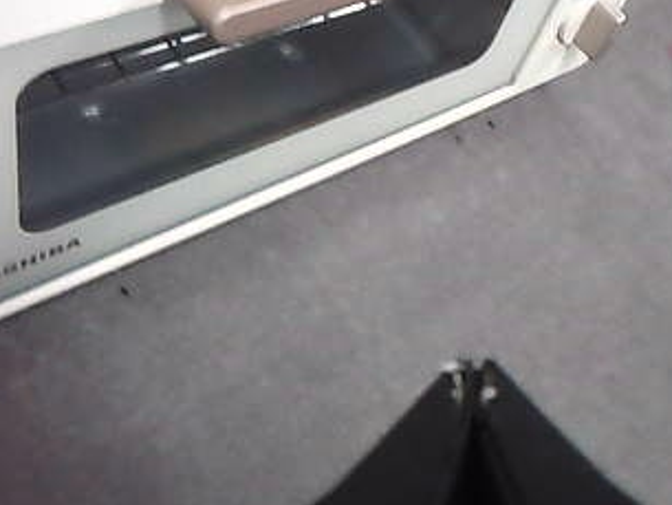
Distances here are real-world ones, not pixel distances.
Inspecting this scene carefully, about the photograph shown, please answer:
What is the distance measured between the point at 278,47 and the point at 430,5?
0.271 ft

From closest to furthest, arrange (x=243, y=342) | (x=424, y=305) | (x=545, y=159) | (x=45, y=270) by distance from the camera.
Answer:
1. (x=45, y=270)
2. (x=243, y=342)
3. (x=424, y=305)
4. (x=545, y=159)

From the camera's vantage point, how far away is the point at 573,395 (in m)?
0.460

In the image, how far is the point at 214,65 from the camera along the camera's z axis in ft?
1.350

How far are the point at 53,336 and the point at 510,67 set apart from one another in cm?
24.3

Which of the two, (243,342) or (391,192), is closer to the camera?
(243,342)

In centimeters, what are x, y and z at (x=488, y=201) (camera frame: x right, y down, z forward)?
(7.8, -2.6, 51.0)

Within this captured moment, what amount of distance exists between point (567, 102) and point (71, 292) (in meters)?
0.289

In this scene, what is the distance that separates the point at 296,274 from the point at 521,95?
182 mm

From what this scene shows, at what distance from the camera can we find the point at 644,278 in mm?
505

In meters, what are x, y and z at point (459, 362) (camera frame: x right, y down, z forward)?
(0.056, 0.050, 0.456)

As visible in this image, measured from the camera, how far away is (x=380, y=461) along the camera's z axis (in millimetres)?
102

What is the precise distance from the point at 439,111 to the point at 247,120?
118 millimetres

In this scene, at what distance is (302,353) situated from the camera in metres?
0.444

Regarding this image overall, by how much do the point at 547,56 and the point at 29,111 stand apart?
0.920ft

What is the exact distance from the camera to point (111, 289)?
1.452ft

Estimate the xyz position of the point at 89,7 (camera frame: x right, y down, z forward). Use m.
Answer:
(-0.067, -0.067, 0.282)

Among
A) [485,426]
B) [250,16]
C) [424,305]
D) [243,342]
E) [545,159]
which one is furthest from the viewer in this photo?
[545,159]

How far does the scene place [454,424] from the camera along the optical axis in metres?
0.109

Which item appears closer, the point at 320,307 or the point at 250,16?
the point at 250,16

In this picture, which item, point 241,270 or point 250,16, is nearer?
point 250,16

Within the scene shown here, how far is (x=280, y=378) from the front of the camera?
17.16 inches

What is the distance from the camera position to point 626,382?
18.51 inches
